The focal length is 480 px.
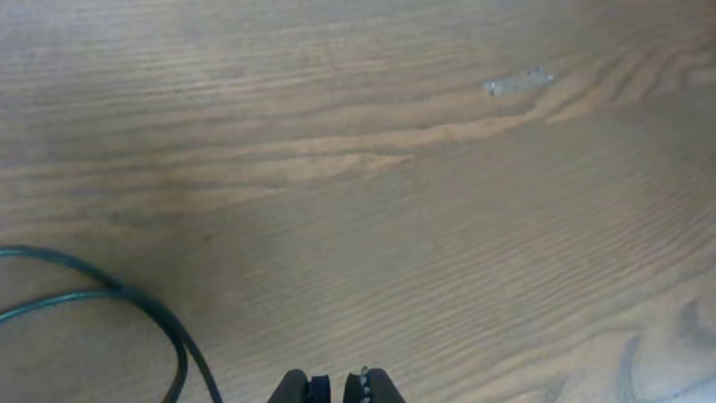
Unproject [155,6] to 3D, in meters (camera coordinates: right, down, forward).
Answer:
(-0.142, -0.136, 0.337)

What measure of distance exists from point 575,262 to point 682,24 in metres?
0.392

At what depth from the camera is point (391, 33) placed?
0.407m

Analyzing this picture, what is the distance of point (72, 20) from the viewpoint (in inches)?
12.19

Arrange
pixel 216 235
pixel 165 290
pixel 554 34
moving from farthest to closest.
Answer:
pixel 554 34, pixel 216 235, pixel 165 290

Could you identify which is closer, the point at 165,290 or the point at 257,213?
the point at 165,290

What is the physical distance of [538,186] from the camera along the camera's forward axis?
0.390 metres

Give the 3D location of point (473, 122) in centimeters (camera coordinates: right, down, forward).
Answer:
(9.2, -6.3, 39.5)

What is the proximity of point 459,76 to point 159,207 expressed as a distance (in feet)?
0.869

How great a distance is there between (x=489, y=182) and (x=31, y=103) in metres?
0.310

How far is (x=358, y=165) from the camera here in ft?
1.109

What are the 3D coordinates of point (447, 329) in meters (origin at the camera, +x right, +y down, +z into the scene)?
(0.057, 0.082, 0.308)

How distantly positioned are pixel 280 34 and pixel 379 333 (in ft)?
0.751

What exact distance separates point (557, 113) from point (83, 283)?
391mm

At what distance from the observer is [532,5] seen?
1.625ft

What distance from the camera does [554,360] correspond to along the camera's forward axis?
326mm

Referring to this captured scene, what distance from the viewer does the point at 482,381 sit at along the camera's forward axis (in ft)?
0.985

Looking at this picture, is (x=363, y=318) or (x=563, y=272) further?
(x=563, y=272)

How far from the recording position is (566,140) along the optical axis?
0.426m

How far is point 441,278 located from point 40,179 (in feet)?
0.814

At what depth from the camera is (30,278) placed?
9.32 inches

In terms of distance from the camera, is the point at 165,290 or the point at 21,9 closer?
the point at 165,290

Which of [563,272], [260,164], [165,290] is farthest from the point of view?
[563,272]
